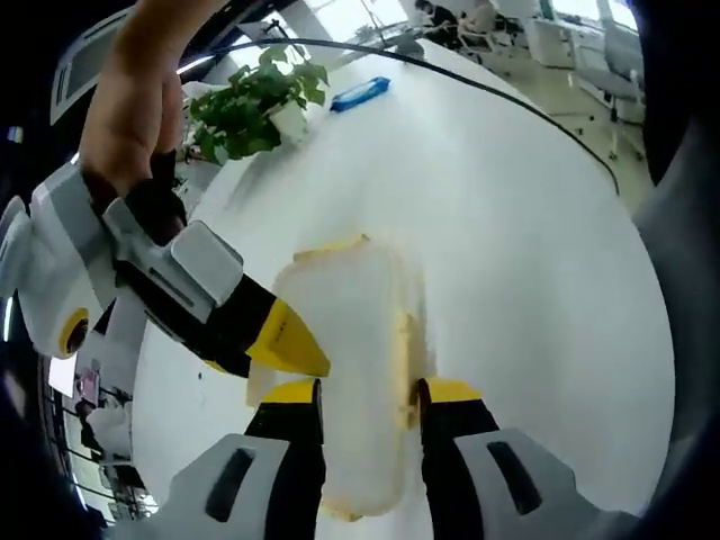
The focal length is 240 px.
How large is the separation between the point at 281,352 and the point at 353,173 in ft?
1.002

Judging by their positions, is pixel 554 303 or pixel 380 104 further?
pixel 380 104

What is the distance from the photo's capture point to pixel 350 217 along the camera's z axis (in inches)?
11.50

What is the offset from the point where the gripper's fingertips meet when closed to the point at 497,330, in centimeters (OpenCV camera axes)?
(10.1, -0.5, 3.3)

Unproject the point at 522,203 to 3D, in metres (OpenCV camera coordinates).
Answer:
(0.155, -0.067, 0.195)

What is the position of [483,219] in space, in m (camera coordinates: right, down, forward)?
(0.112, -0.048, 0.208)

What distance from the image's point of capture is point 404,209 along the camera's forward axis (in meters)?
0.259

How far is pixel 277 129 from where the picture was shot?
470 mm

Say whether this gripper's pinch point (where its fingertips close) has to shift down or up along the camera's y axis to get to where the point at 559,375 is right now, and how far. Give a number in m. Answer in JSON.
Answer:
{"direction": "down", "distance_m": 0.026}

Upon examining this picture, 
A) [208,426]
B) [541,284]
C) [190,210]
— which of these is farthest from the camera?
[190,210]

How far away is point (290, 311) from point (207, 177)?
1412 mm

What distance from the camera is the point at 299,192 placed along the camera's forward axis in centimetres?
38.8

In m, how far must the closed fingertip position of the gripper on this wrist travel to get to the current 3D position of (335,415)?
0.097

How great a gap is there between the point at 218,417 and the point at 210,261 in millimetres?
290

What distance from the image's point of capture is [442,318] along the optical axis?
0.183m

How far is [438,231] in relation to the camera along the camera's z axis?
0.741 ft

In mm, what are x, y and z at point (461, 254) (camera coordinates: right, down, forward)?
(85, -13, 202)

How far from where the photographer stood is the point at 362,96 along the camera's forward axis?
511 millimetres

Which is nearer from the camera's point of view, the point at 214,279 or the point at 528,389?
the point at 214,279

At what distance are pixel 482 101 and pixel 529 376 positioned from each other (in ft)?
1.404

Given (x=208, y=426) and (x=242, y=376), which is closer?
(x=242, y=376)

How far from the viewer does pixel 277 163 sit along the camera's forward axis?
536 mm

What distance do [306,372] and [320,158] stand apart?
0.422 m

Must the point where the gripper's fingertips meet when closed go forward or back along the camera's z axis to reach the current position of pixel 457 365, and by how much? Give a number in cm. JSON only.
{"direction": "forward", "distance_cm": 3.6}

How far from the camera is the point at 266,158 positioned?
0.617 meters

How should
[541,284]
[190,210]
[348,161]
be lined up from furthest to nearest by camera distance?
[190,210], [348,161], [541,284]

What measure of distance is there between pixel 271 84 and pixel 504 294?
1.947ft
